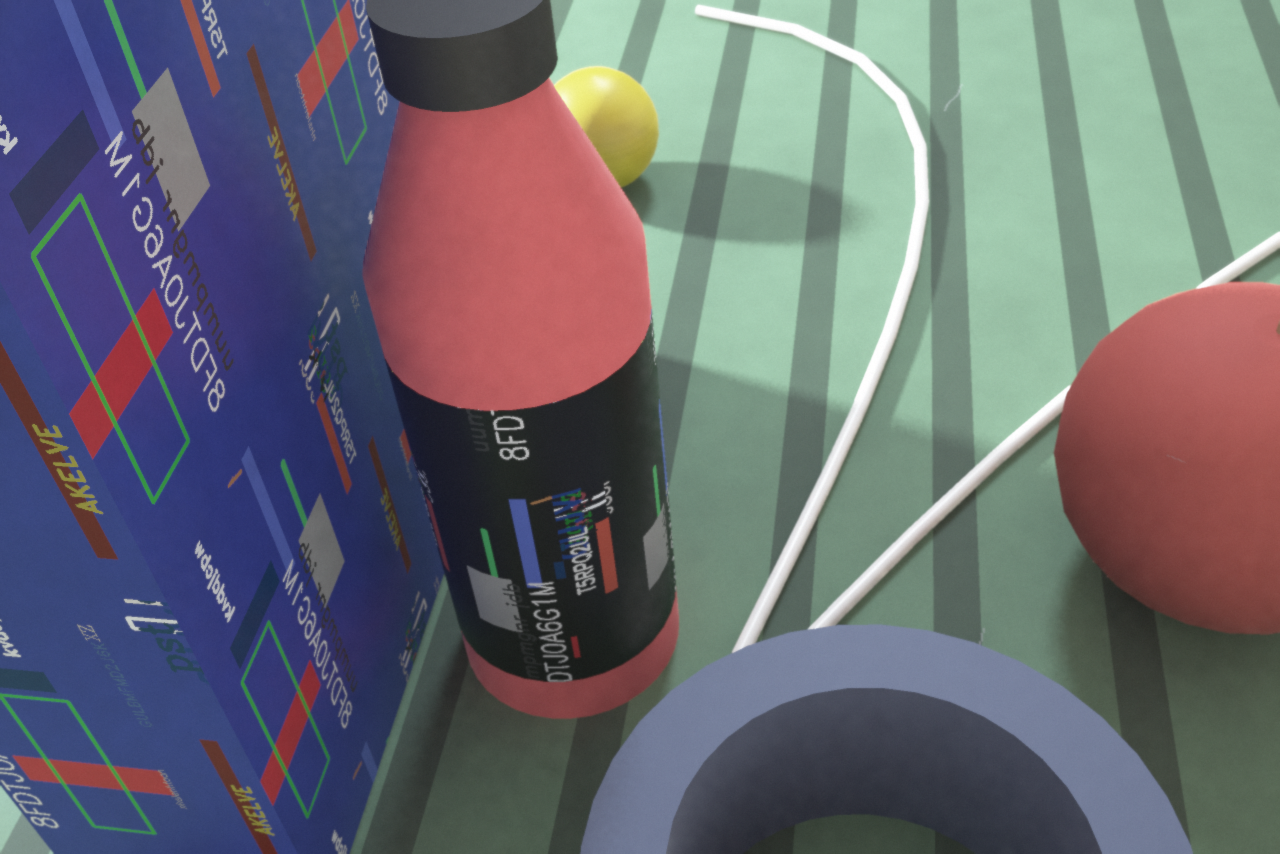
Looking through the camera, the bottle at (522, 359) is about 0.234 m away.
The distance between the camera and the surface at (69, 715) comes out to 0.237 m.
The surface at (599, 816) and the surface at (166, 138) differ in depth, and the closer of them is the surface at (166, 138).
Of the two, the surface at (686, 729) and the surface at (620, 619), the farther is the surface at (620, 619).
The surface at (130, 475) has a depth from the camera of 0.194 m.
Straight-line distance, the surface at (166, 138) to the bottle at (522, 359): 0.069 m.
